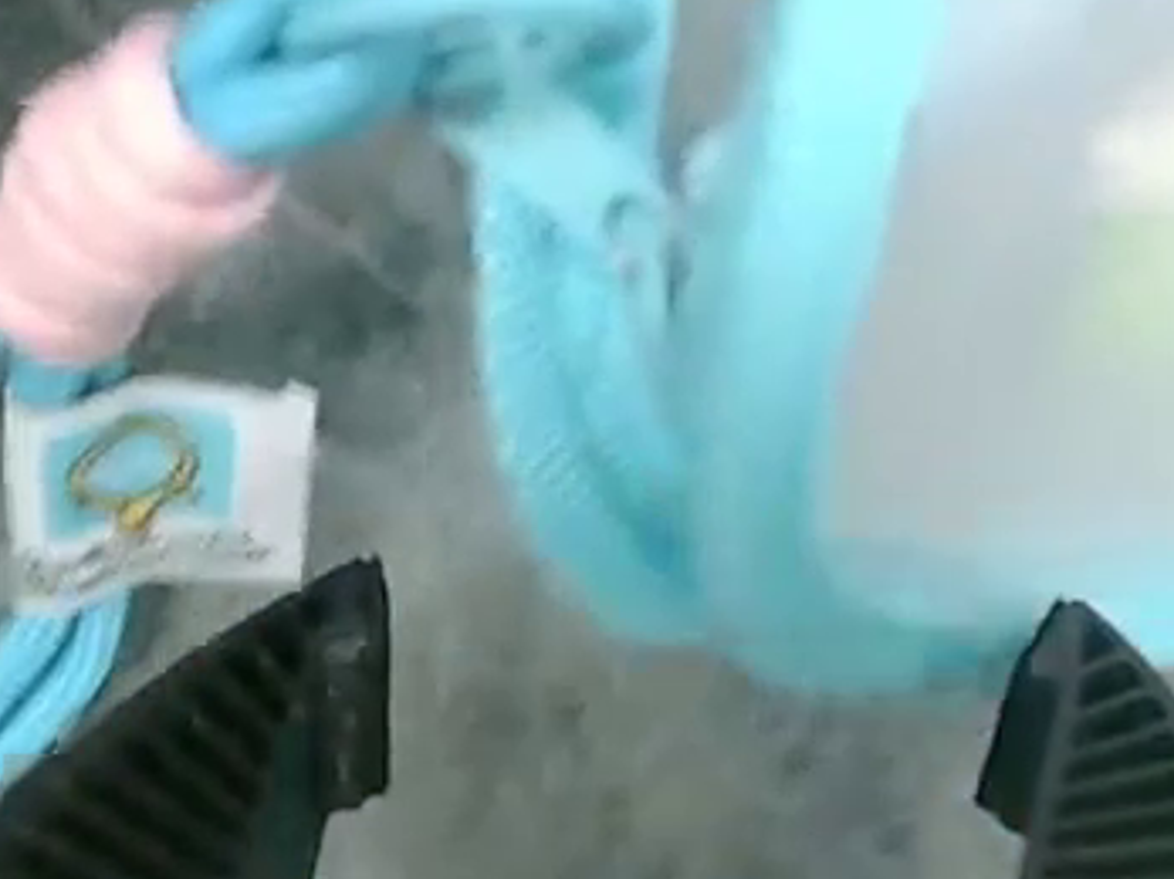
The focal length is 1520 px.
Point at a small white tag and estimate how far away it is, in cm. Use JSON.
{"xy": [164, 478], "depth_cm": 16.9}
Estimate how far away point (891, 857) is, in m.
0.208
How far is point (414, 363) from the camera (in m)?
0.183
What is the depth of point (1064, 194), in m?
0.218
